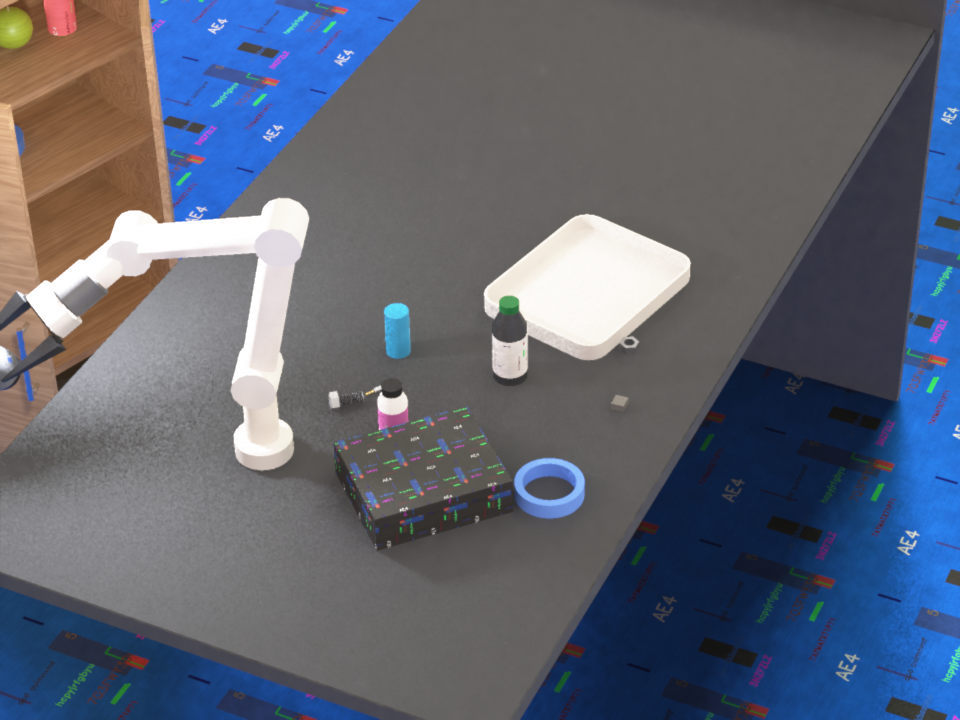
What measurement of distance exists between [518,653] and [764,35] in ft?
5.124

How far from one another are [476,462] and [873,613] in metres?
1.311

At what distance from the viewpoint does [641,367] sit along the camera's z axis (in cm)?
370.0

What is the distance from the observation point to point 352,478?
3.436 metres

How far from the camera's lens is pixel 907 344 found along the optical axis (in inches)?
200.50

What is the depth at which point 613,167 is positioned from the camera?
13.443ft

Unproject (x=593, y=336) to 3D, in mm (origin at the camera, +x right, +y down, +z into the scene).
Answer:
(172, -36, 3754)

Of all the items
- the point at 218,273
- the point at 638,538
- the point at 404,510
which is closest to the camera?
the point at 404,510

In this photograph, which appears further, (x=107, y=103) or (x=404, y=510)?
(x=107, y=103)

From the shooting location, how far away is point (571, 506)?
3.451 meters

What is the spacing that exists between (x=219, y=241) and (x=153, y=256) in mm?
143

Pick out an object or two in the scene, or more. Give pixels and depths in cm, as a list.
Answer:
- tray (590, 285): 385.0 cm
- box (423, 477): 343.2 cm

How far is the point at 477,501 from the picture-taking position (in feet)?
11.231

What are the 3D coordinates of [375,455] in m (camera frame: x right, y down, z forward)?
(-0.146, 0.133, 3.469)

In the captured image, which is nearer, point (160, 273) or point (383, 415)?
point (383, 415)

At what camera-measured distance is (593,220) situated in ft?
12.962

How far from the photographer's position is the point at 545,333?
3736 millimetres

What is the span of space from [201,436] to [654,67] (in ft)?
3.907
